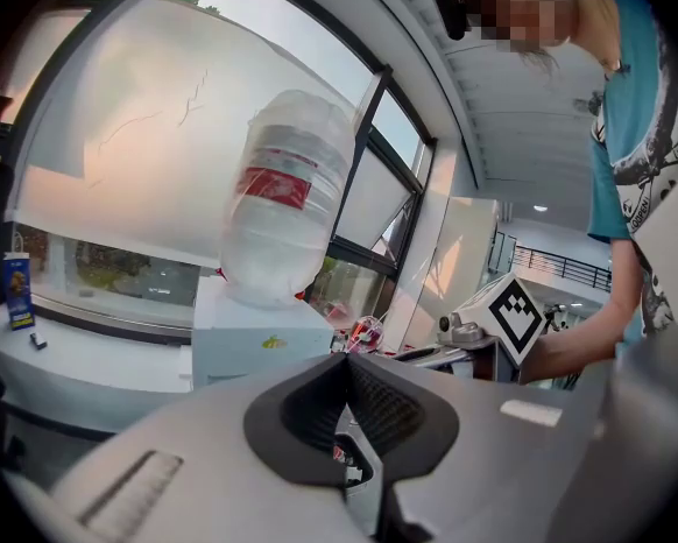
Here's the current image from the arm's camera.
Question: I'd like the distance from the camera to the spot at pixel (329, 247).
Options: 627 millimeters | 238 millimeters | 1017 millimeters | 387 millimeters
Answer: 1017 millimeters

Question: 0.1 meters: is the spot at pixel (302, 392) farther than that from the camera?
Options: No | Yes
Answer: No

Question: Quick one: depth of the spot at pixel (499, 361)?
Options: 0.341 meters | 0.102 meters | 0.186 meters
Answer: 0.102 meters

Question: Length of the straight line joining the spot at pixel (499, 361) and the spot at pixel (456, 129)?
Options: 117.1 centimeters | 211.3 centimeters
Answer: 211.3 centimeters

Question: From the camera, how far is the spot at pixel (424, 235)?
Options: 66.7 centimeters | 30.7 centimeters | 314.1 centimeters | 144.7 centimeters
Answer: 144.7 centimeters

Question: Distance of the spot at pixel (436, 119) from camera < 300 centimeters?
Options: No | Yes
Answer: Yes

